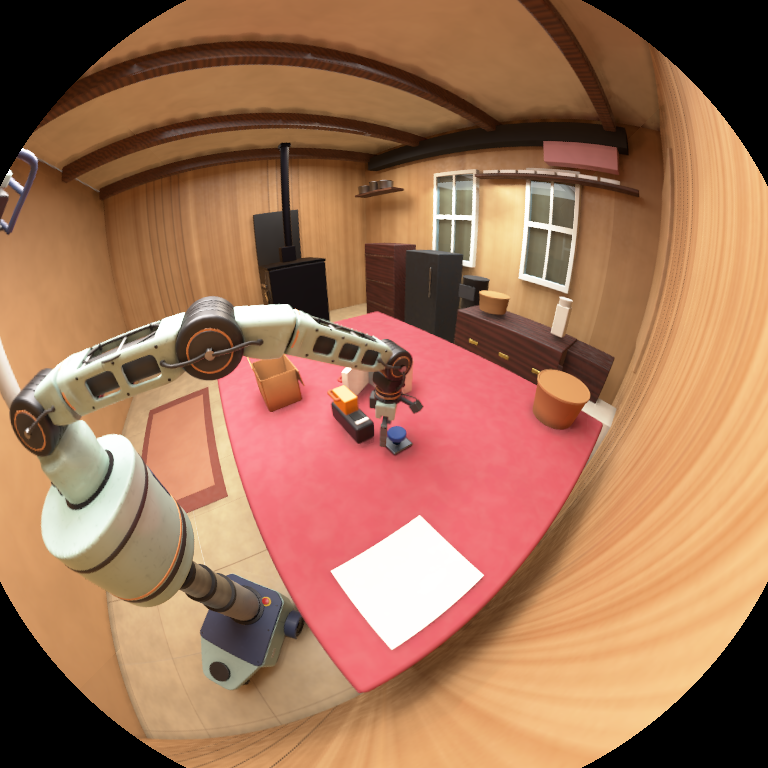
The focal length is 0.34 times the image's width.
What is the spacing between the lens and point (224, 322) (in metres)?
0.30

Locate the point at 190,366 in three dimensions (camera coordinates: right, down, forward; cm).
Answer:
(-27.3, -2.5, 29.7)

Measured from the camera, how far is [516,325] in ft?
5.90

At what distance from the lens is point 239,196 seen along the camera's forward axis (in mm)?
2796

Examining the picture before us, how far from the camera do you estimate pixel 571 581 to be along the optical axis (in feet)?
0.96

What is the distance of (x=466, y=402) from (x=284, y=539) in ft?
2.31

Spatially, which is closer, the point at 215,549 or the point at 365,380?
the point at 365,380

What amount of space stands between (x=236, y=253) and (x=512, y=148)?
13.168 ft

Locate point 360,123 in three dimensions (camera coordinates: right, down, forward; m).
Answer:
(-0.271, -3.007, 1.920)

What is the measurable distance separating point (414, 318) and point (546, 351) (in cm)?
193.2

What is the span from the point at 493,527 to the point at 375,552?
0.871ft

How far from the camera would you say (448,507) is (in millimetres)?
543

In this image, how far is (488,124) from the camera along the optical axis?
5.088ft

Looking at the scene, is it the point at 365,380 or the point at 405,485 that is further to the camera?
the point at 365,380

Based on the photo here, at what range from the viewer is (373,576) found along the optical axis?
407 mm

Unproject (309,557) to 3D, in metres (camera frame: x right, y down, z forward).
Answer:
(-0.153, 0.357, 0.439)

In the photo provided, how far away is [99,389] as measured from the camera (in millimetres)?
226

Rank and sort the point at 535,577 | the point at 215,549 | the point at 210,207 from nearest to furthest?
the point at 535,577 < the point at 215,549 < the point at 210,207

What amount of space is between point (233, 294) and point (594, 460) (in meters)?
4.76

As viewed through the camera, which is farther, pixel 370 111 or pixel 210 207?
pixel 210 207

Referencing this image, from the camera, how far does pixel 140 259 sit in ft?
7.48

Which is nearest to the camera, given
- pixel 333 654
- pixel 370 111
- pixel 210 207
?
pixel 333 654

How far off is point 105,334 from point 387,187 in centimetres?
428.4
